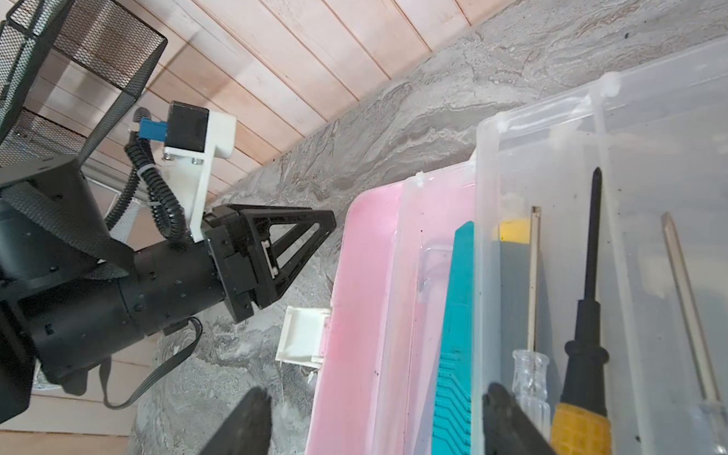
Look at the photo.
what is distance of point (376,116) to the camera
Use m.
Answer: About 0.532 metres.
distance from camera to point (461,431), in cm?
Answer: The depth is 21.2 centimetres.
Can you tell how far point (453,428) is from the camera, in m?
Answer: 0.216 metres from the camera.
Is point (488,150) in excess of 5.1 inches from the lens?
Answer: yes
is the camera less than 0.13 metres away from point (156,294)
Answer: no
